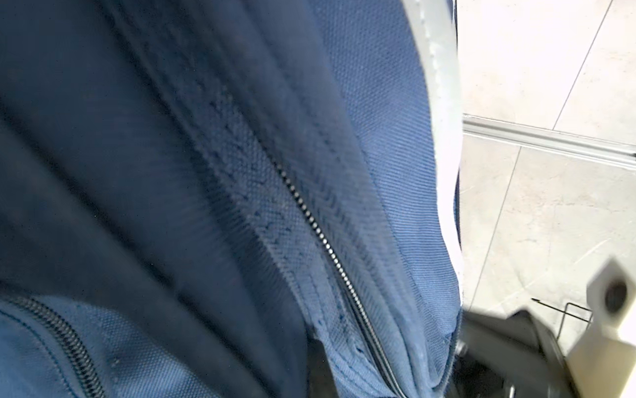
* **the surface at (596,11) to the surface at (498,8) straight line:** 12 centimetres
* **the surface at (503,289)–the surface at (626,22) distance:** 51 centimetres
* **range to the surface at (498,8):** 53 centimetres
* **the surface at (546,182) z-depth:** 80 centimetres
